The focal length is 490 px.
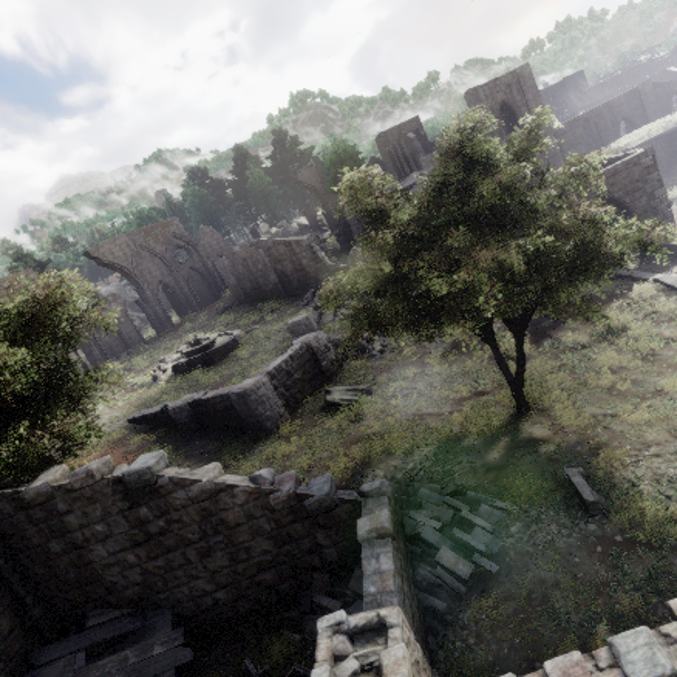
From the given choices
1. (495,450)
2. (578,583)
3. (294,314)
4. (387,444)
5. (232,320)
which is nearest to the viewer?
(578,583)

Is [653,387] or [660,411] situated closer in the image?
[660,411]

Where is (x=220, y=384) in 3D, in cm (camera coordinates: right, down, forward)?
(-700, 271, 3067)

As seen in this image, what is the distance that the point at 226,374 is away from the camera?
104 feet

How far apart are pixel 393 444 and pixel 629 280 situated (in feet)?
45.6

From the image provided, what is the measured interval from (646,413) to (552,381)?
371 centimetres

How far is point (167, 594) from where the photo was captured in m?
13.0

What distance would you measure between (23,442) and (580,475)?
46.8ft

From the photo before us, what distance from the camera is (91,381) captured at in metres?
17.3

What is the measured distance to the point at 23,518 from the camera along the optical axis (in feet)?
41.9

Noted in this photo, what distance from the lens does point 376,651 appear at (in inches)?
303

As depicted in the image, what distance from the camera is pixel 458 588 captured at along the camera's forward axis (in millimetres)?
11149

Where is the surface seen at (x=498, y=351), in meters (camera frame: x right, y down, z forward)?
(5.51, 0.44, 16.53)

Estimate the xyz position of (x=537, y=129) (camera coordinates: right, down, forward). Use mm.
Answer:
(5844, -6145, 13842)

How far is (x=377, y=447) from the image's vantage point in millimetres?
17633

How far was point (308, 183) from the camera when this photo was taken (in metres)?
65.5

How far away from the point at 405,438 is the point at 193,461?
9795 mm

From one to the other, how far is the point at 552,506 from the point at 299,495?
6.38 meters

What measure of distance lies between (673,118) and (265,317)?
36.1m

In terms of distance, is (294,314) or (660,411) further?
(294,314)

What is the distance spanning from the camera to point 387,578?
9834 mm

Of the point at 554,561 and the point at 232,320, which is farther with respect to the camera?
the point at 232,320

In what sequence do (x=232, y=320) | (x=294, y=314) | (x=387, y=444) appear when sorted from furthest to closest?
(x=232, y=320) → (x=294, y=314) → (x=387, y=444)
